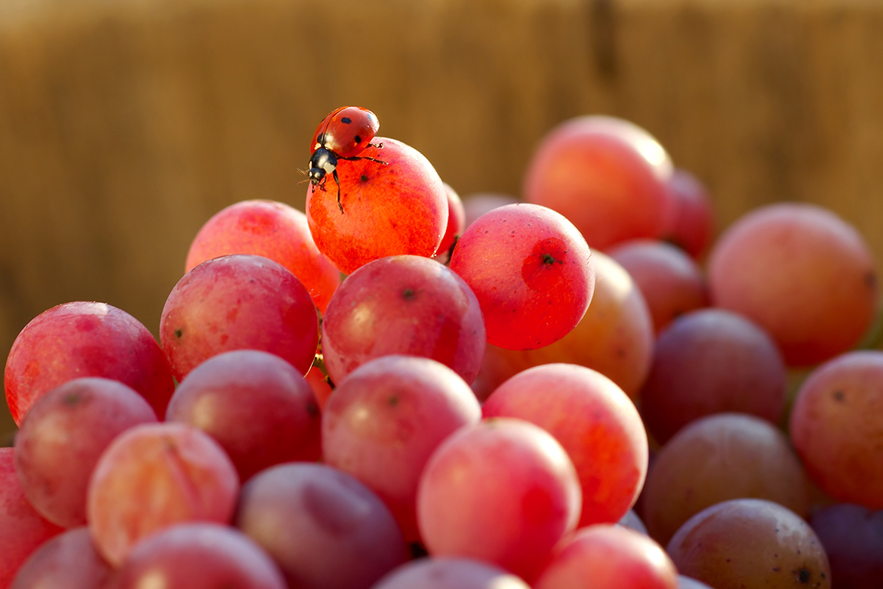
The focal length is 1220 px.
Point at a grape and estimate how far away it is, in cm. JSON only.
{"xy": [394, 427], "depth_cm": 9.7}
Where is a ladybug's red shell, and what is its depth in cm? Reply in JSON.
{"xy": [346, 131], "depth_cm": 11.6}
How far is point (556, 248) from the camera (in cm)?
11.3
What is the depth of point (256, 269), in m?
0.111
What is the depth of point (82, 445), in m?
0.098
